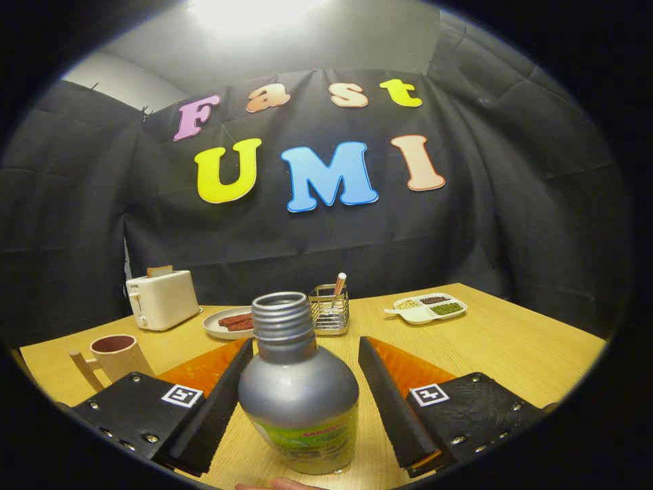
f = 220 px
Need the closer of the spot at 475,323 and the white divided tray @ 427,307 to the camera. Answer: the spot at 475,323
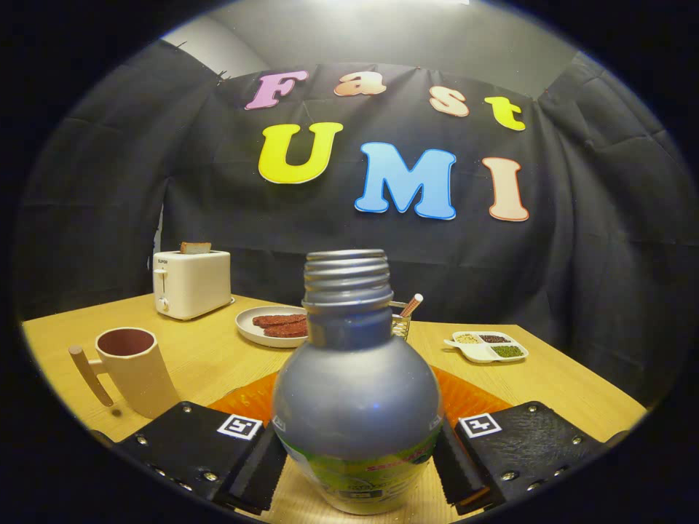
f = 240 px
Need the closer of the wooden table @ 205,356 and the divided dish @ 486,348 to the camera. Answer: the wooden table
